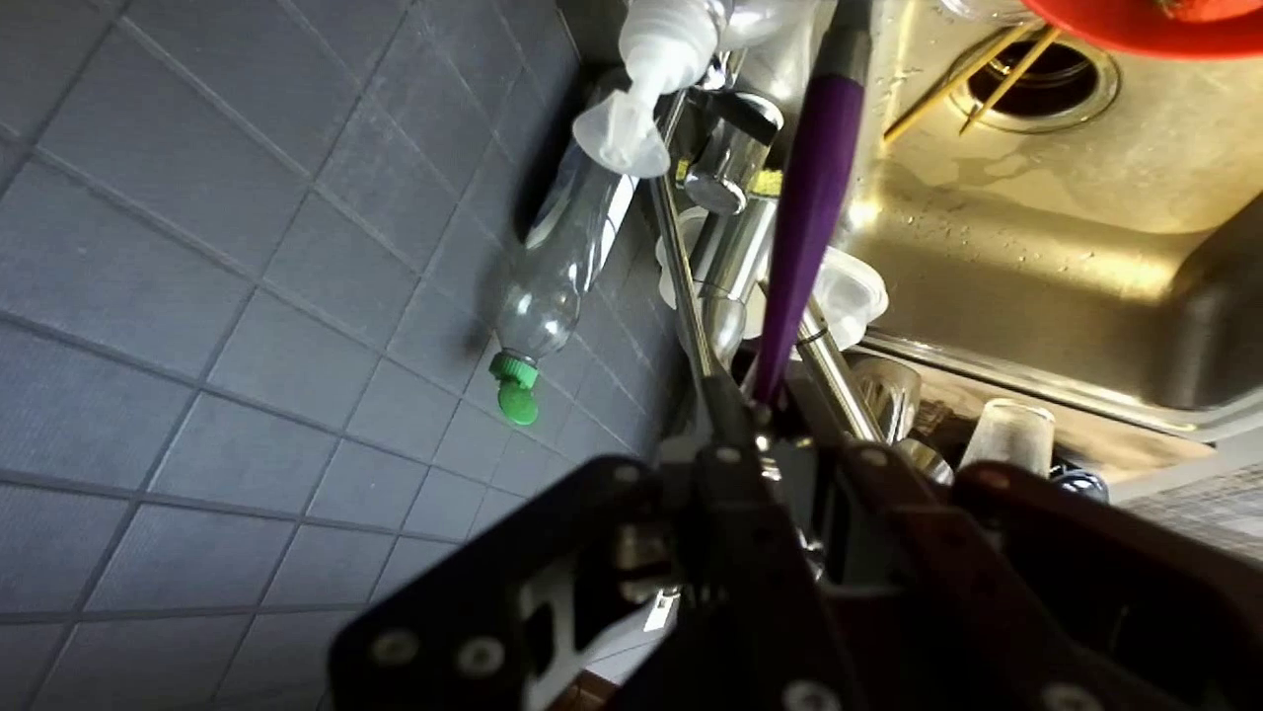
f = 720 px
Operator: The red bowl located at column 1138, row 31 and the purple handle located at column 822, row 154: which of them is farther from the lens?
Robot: red bowl
